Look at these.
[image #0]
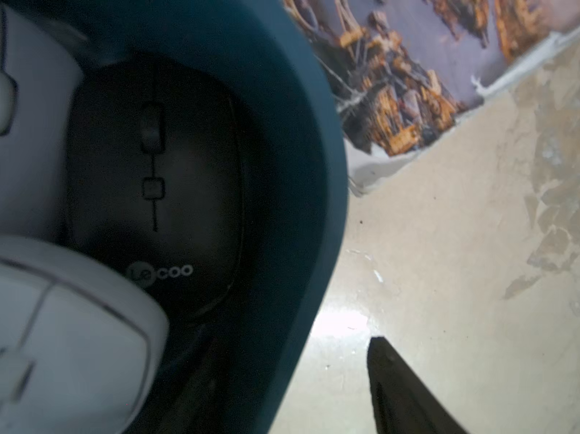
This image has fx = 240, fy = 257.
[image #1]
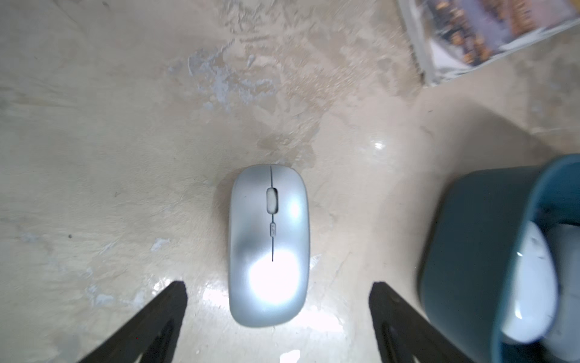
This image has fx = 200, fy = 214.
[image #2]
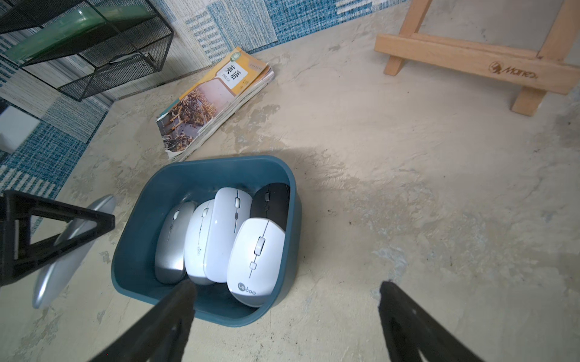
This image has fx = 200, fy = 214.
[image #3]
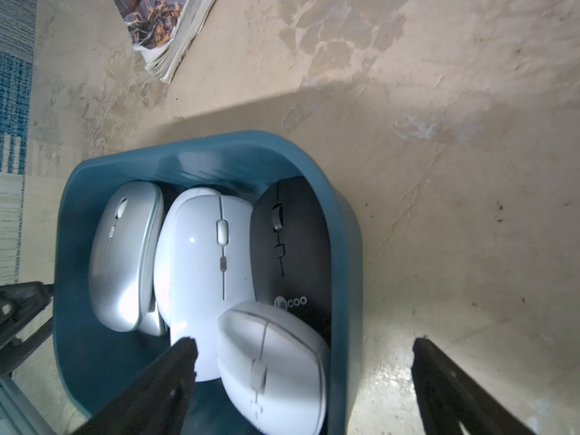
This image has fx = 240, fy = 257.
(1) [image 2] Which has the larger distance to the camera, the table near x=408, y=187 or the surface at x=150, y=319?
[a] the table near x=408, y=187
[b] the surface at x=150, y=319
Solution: a
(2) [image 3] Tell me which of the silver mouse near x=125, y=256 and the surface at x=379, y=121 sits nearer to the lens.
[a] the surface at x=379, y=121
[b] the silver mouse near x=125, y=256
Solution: a
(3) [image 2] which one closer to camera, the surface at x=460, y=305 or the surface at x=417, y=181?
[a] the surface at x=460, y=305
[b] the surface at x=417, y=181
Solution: a
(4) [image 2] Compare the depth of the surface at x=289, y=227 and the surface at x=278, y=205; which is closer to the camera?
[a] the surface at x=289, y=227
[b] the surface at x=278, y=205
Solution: a
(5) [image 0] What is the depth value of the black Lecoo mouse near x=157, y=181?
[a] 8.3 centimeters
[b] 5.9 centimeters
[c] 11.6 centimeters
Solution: a
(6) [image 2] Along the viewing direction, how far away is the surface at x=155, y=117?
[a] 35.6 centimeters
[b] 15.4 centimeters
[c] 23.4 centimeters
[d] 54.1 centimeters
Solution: d
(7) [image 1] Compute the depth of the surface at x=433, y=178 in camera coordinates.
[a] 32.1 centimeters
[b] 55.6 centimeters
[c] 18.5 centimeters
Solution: c
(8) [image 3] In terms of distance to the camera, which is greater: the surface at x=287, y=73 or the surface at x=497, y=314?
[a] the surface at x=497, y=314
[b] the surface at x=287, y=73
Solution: b
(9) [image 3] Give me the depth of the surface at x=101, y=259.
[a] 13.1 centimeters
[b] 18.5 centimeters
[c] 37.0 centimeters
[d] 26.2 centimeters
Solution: b
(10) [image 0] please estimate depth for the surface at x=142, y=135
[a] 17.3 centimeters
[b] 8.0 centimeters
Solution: b
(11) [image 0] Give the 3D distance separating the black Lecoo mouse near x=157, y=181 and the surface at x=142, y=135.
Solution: 1.4 centimeters.
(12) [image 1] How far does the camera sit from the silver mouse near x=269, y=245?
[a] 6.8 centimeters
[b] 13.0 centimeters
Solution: b
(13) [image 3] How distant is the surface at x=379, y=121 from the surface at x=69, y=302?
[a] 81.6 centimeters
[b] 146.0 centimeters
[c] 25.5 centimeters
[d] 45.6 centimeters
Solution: c
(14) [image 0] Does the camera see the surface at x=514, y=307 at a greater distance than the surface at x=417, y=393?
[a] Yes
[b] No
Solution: a
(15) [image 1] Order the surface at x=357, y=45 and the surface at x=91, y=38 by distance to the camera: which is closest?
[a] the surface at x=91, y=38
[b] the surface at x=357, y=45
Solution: a
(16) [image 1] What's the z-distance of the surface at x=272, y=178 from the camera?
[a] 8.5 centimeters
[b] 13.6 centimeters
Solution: b
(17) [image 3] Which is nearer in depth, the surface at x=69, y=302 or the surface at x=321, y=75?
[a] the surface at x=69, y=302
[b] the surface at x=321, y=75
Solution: b
